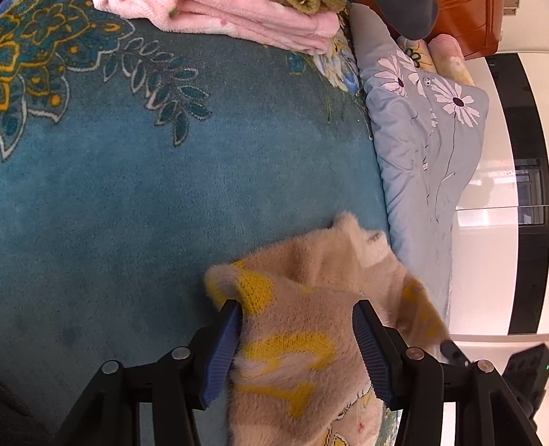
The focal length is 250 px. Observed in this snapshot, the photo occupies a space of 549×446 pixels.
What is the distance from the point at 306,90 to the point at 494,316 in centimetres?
206.1

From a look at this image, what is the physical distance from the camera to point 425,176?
64.2cm

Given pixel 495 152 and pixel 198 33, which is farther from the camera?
pixel 495 152

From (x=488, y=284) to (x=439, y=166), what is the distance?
1279 millimetres

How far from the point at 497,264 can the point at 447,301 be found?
67.3cm

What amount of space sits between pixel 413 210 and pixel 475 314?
1697mm

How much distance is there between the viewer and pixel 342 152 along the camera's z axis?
0.35 metres

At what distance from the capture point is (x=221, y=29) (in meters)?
0.18

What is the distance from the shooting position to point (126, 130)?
13.4 cm

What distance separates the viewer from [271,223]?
0.23 meters

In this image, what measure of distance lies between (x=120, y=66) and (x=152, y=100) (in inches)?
1.54

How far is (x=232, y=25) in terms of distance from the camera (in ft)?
0.62

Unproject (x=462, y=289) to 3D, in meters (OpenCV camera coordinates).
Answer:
(1.381, 0.481, 1.434)

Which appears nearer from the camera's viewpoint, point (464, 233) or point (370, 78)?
point (370, 78)

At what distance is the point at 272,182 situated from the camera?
0.23 metres

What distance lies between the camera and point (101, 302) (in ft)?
0.38

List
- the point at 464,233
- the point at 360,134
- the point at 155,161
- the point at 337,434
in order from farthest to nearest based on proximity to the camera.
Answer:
the point at 464,233 → the point at 360,134 → the point at 337,434 → the point at 155,161

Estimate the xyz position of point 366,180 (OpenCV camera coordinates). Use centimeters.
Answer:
(15.3, -7.3, 40.1)

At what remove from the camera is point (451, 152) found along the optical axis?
2.330 ft

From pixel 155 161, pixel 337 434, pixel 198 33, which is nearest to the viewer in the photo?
pixel 155 161

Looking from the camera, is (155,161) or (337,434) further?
(337,434)

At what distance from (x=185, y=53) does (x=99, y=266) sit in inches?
6.86

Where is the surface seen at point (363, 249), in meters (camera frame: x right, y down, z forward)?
(0.127, 0.038, 0.341)
